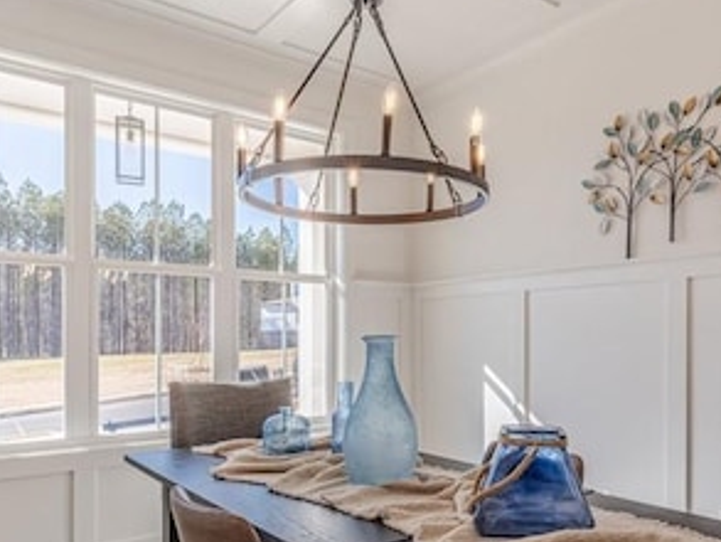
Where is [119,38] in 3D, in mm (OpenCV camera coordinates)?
(-1184, -1143, 3403)

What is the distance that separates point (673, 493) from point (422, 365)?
189 centimetres

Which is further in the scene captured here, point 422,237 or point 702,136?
point 422,237

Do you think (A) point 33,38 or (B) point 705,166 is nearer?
(B) point 705,166

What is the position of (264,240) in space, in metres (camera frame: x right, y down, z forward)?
(-0.55, -0.16, 3.82)

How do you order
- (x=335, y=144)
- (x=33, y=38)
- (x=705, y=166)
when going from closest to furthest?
(x=705, y=166), (x=33, y=38), (x=335, y=144)

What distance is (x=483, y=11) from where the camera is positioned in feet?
10.5

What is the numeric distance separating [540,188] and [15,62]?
265 centimetres

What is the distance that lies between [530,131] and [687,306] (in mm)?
1371

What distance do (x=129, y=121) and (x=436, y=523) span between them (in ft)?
9.58

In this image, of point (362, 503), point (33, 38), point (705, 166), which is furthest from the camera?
point (33, 38)

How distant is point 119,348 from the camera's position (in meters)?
3.31

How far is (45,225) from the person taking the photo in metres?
3.22

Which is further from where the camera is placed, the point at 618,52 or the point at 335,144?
the point at 335,144

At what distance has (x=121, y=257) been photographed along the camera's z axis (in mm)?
3370

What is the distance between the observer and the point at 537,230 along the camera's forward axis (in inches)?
132

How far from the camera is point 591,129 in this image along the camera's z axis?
3084mm

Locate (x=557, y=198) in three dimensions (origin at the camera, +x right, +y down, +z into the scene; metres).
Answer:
(1.07, -0.37, 3.25)

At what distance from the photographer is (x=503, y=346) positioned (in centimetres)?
347

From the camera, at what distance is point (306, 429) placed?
2085mm

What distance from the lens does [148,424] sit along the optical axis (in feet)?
10.9

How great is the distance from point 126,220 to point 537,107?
7.48ft

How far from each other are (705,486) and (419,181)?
8.71 ft
